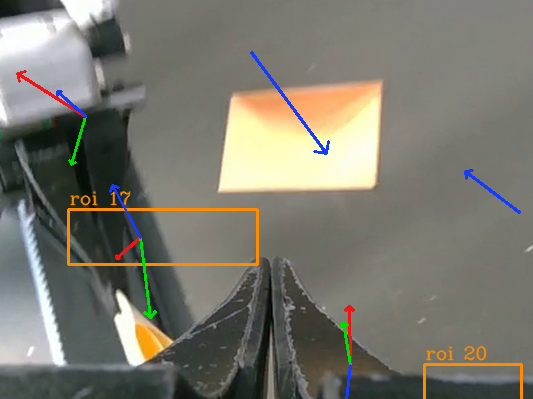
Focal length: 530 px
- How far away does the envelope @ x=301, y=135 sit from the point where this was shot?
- ~533 mm
